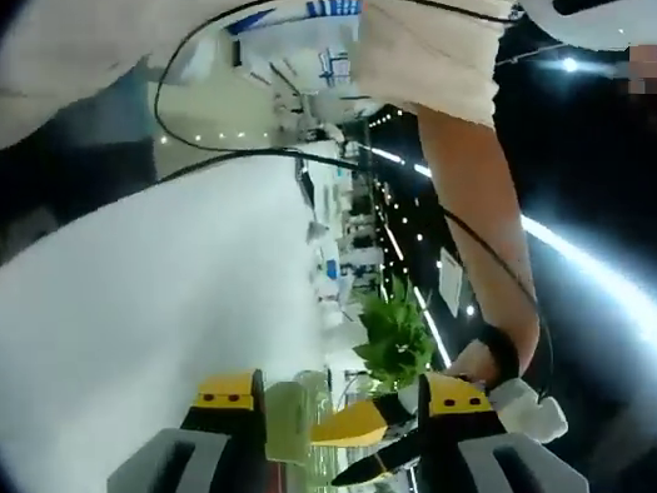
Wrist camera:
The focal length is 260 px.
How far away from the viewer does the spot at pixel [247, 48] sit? 158.6 centimeters
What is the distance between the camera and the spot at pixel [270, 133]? 267.3 centimeters
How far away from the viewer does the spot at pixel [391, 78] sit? 19.2 centimeters
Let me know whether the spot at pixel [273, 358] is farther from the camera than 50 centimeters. no
